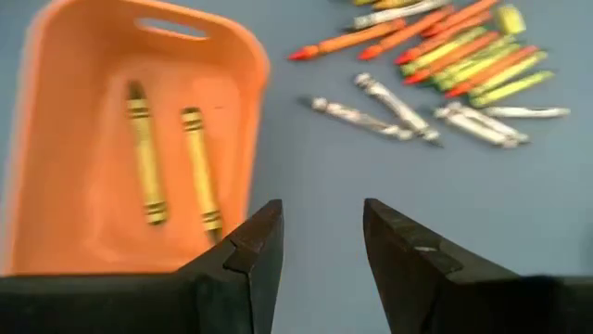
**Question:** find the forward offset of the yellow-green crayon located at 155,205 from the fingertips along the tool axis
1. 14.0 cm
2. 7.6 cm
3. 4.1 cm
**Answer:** 2. 7.6 cm

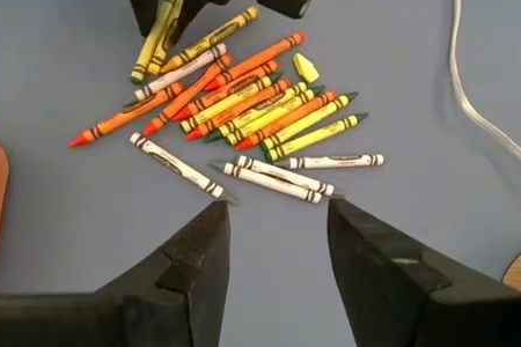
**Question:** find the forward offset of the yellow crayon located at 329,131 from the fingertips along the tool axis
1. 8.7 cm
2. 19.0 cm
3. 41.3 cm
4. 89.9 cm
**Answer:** 2. 19.0 cm

